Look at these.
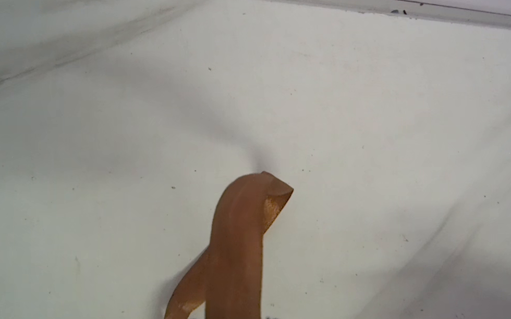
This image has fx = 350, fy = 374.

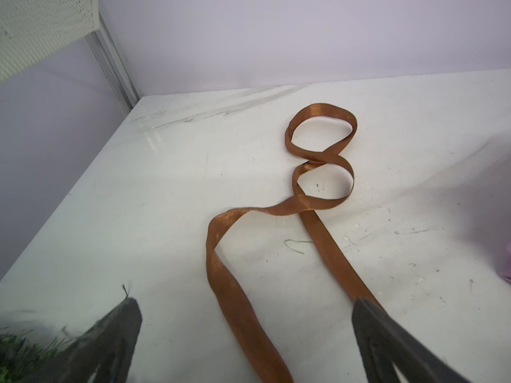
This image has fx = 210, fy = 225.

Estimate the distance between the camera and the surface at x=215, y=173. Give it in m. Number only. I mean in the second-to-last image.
0.228

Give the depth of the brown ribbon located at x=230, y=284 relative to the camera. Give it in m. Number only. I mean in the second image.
0.168

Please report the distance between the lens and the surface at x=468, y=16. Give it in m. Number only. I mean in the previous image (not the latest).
0.352

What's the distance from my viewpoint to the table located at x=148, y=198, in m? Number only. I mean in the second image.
0.239

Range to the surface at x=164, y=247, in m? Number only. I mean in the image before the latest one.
0.208

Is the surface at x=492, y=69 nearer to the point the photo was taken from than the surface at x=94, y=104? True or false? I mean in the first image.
False.

